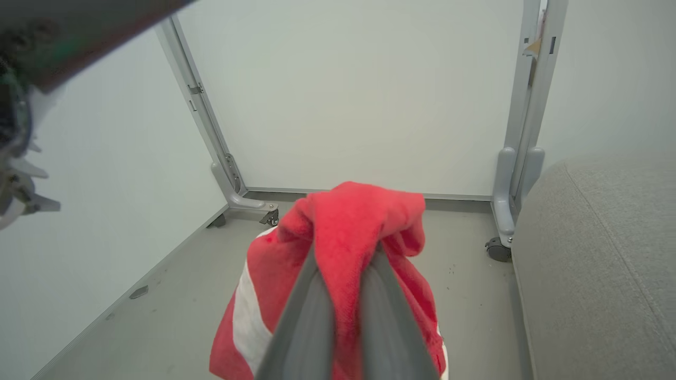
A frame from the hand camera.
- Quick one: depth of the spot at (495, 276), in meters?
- 0.626 m
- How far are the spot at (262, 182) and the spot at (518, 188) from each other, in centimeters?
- 89.3 cm
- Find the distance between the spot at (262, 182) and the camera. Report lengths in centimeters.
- 106.6 cm
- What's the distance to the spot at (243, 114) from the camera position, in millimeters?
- 915 mm
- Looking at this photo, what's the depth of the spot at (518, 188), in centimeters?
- 72.6 cm
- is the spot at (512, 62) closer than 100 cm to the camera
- yes
